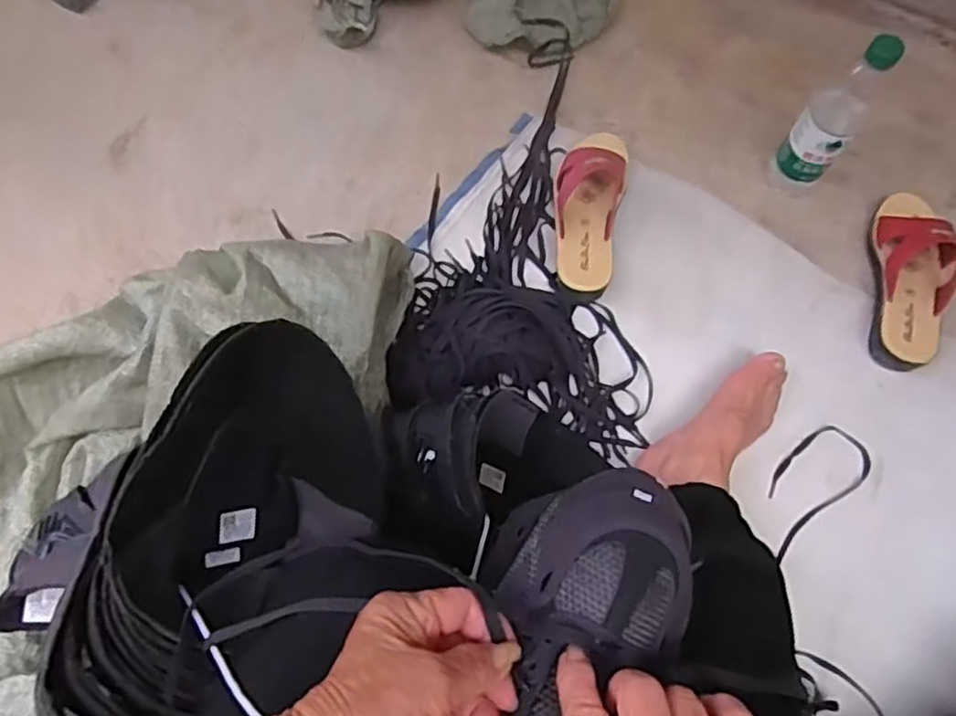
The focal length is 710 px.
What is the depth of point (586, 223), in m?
0.807
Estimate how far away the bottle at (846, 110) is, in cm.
80.8
